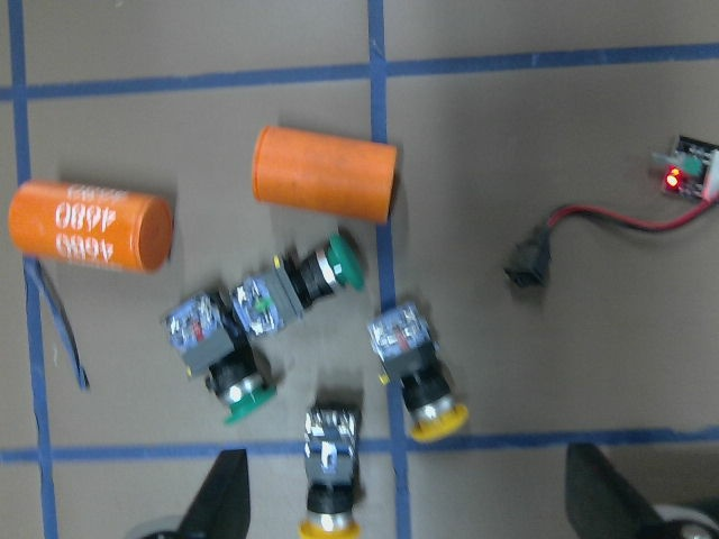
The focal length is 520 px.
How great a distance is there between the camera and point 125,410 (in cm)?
35.4

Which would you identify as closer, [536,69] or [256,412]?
[536,69]

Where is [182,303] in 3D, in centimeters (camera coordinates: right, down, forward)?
(-12.1, 2.2, 35.0)

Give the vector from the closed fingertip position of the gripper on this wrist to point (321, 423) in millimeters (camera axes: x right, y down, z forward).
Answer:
(-37, 35, 157)

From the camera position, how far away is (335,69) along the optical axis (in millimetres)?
337

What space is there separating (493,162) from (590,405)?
169 millimetres

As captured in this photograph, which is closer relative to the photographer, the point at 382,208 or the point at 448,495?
the point at 382,208

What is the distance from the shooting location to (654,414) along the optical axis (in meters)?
0.33

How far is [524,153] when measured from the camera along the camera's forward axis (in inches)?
13.06

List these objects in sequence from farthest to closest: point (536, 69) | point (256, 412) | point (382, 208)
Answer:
1. point (256, 412)
2. point (536, 69)
3. point (382, 208)

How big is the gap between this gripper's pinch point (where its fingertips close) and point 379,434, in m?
0.19

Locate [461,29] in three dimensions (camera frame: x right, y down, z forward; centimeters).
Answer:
(6.3, -15.4, 33.1)

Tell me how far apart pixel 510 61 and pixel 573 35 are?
0.04 meters

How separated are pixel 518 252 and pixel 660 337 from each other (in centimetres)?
10.7

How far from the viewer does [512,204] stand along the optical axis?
334mm

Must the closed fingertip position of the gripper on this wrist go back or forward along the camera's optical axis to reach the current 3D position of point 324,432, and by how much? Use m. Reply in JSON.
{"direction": "forward", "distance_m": 0.155}

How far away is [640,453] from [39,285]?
1.356 ft

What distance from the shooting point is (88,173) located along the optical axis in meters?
0.35

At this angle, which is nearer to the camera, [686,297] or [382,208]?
[382,208]

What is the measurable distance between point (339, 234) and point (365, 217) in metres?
0.04

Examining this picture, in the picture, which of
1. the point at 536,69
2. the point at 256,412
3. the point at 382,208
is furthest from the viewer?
the point at 256,412

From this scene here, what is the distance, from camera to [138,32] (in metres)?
0.34

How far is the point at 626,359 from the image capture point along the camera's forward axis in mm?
334

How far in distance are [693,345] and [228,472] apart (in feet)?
1.04

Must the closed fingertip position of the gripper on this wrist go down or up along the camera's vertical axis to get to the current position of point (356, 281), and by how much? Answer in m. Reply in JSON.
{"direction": "up", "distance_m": 0.052}

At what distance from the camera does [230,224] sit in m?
0.35

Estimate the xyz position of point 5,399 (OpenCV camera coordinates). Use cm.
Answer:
(-24.7, 8.8, 35.8)
